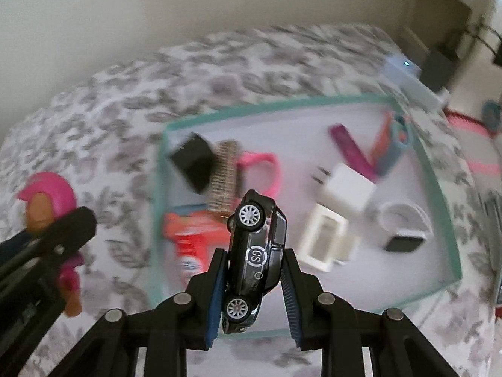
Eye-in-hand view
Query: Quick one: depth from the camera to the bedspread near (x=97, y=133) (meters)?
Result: The bedspread near (x=97, y=133) sits about 0.329m away.
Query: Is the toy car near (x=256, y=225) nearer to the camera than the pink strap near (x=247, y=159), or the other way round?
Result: Closer: the toy car
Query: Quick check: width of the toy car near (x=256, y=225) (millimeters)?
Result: 25mm
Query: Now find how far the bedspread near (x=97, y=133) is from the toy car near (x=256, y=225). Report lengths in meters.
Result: 0.371m
